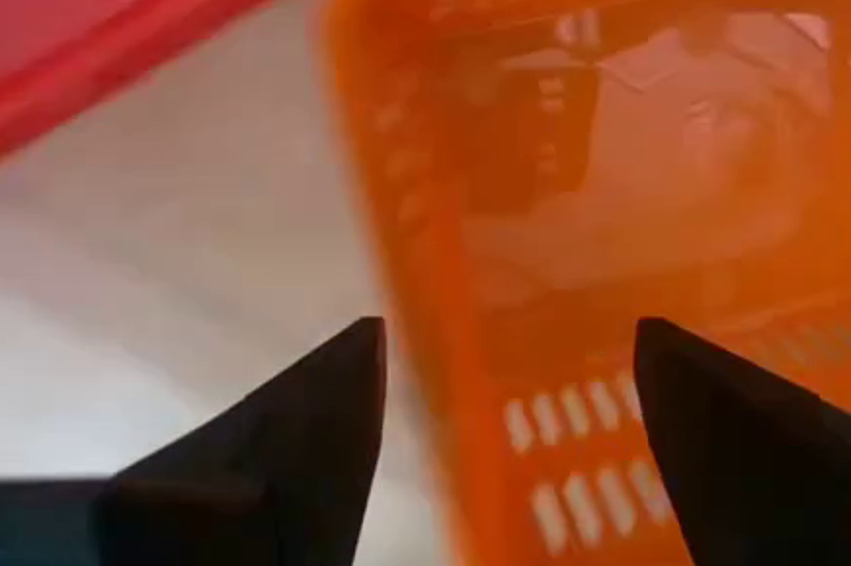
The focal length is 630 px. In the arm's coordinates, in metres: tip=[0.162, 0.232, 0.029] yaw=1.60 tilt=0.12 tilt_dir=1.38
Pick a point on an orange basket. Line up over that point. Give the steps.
Orange basket: pixel (715, 98)
Spot straight below the gripper: (488, 255)
Gap right in the picture ≈ 0.050 m
Gap up in the picture ≈ 0.034 m
Picture right, in the arm's axes = (cos(yaw), sin(yaw)) = (cos(1.60), sin(1.60)) = (-0.029, 1.000)
Picture up, in the arm's axes = (-sin(yaw), cos(yaw)) = (-1.000, -0.029)
Move = gap right × picture right + gap up × picture up = 0.050 × (-0.029, 1.000) + 0.034 × (-1.000, -0.029) = (-0.035, 0.049) m
Goal = tip + move = (0.162, 0.232) + (-0.035, 0.049) = (0.127, 0.281) m
Length of the move = √((-0.035)² + 0.049²) = 0.060 m
Lined up to begin with (within 0.02 m)? 0.060 ≥ 0.02, so no
